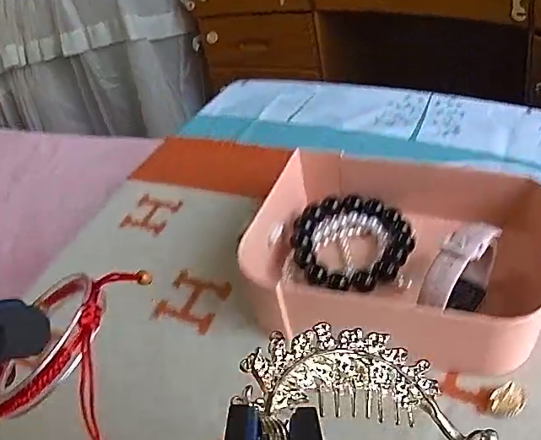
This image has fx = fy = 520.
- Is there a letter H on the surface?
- Yes, the letter H appears on it in orange.
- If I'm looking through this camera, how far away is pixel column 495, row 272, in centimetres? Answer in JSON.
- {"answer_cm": 31.2}
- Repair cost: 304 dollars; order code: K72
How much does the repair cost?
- The repair costs 304 dollars.
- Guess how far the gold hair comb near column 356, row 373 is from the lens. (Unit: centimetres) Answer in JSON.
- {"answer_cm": 15.1}
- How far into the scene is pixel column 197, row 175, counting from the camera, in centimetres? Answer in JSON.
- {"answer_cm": 46.7}
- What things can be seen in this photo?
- There is a pink container with a beaded bracelet and a pale-strapped item in it, a shiny gold hair comb, a red cord bracelet, a small gold item, patterned cloths, a white curtain and wooden drawers.
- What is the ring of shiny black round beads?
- It looks like a beaded bracelet.
